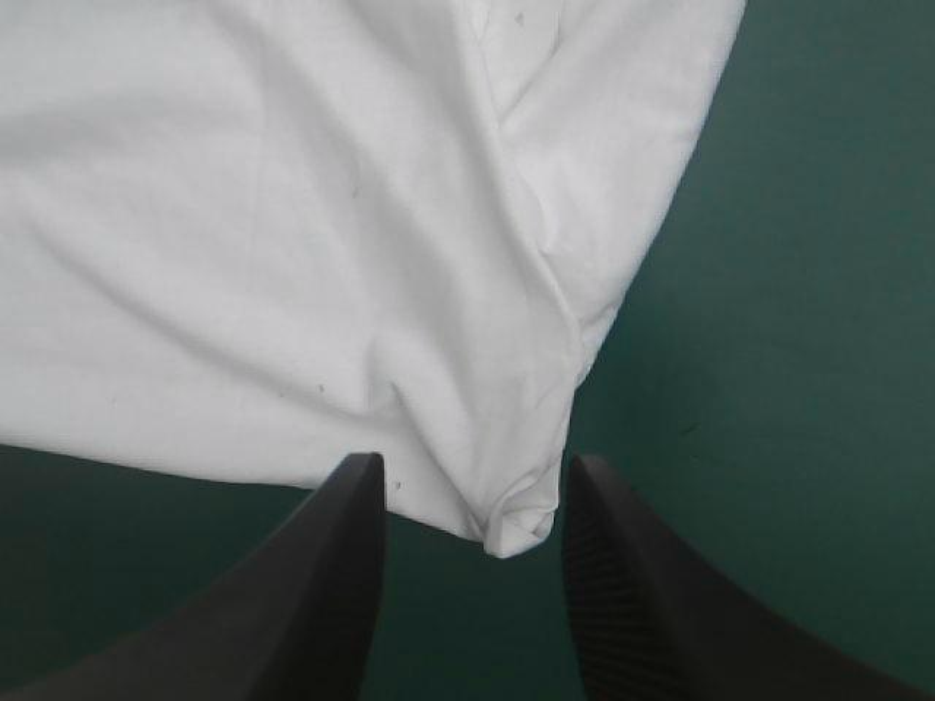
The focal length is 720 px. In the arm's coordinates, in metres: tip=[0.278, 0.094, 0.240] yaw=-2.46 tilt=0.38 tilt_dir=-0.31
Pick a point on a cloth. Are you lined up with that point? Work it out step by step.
Cloth: at (310, 232)
Where the gripper would land: (554, 387)
Error right in the image ≈ -0.099 m
Error up in the image ≈ 0.056 m
Image right, in the arm's axes = (cos(yaw), sin(yaw)) = (cos(-2.46), sin(-2.46)) = (-0.777, -0.630)
Image up, in the arm's axes = (-sin(yaw), cos(yaw)) = (0.630, -0.777)
Move = error right * image right + error up * image up = -0.099 * (-0.777, -0.630) + 0.056 * (0.630, -0.777) = (0.112, 0.019) m
Target = tip + move = (0.278, 0.094) + (0.112, 0.019) = (0.390, 0.113) m
Length of the move = sqrt(0.112^2 + 0.019^2) = 0.114 m
Lined up (within 0.02 m)? 0.114 >= 0.02, so no
